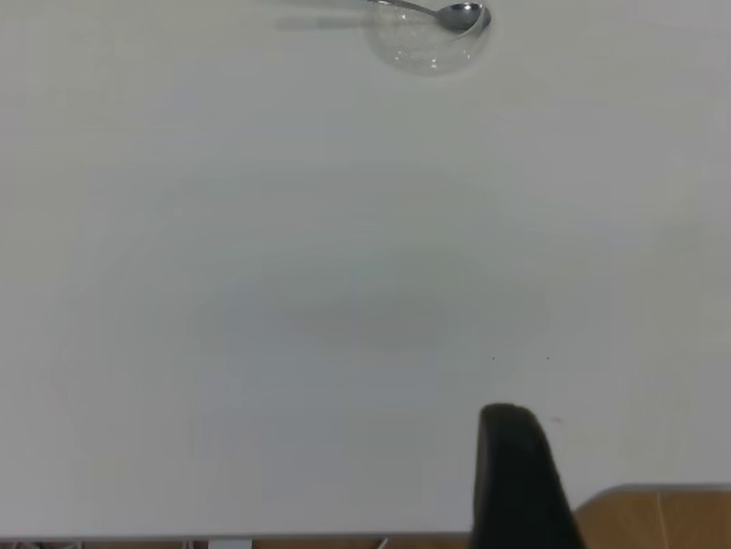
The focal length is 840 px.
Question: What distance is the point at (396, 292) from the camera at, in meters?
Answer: approximately 0.504 meters

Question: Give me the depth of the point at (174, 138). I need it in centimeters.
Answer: approximately 55.3 centimeters

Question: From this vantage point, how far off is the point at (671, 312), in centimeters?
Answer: approximately 49.5 centimeters

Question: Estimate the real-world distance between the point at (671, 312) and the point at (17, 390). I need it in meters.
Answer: approximately 0.380 meters

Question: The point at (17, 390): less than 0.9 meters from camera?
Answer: yes

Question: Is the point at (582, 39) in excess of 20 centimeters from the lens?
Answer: yes

